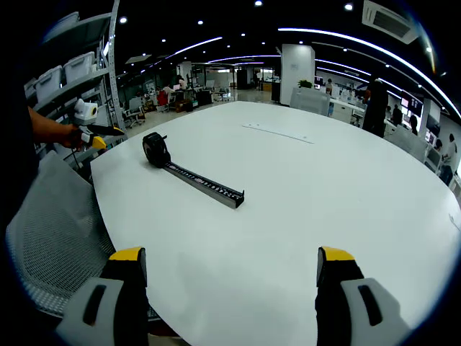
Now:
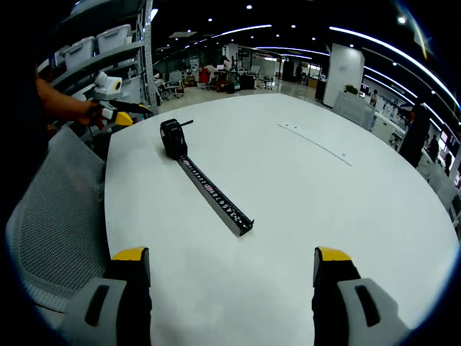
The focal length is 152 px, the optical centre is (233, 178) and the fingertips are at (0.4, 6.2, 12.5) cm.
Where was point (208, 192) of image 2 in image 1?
[199, 183]
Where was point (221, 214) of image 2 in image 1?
[215, 196]
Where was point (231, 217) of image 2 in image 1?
[224, 195]
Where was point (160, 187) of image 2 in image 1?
[153, 190]
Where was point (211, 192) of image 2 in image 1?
[202, 182]
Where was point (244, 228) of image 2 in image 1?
[237, 200]
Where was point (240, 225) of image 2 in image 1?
[234, 198]
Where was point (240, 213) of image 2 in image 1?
[231, 190]
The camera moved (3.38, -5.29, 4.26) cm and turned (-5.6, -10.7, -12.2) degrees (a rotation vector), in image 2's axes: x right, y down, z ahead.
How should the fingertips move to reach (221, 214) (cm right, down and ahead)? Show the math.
Match in image 1: (215, 196)
Lens distortion: small
Corrected for the turn = (215, 196) rotated by (5.6, 10.7, 12.2) degrees = (242, 180)
Shift in y = 180 − 214 = -34 px
Pixels from centre = 180 − 178 = 2 px
Depth = (focal length × move down − pixels from centre × move ahead) / shift = (152 × (-5.29) − 2 × 4.26) / (-34) = (-804.08 − 8.52) / (-34) = -812.6 / (-34) = 23.9 cm
Right of the camera ≈ -1.8 cm
Down from the camera ≈ 5.8 cm
Offset = (right, down, depth) − fingertips = (-1.8, 5.8, 23.9) − (0.4, 6.2, 12.5) = (-2.2, -0.4, 11.4) cm
Between the fingers? no
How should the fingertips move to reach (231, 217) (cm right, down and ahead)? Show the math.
Match in image 1: (224, 195)
Lens distortion: small
Corrected for the turn = (224, 195) rotated by (5.6, 10.7, 12.2) degrees = (250, 181)
Shift in y = 181 − 217 = -36 px
Pixels from centre = 181 − 178 = 3 px
Depth = (focal length × move down − pixels from centre × move ahead) / shift = (152 × (-5.29) − 3 × 4.26) / (-36) = (-804.08 − 12.78) / (-36) = -816.86 / (-36) = 22.7 cm
Right of the camera = (x − centre x) × depth / focal length = (231 − 233) × 22.7 / 152 = -0.3 cm
Down from the camera = (y − centre y) × depth / focal length = (217 − 178) × 22.7 / 152 = 5.8 cm
Offset = (right, down, depth) − fingertips = (-0.3, 5.8, 22.7) − (0.4, 6.2, 12.5) = (-0.7, -0.4, 10.2) cm
Between the fingers? no
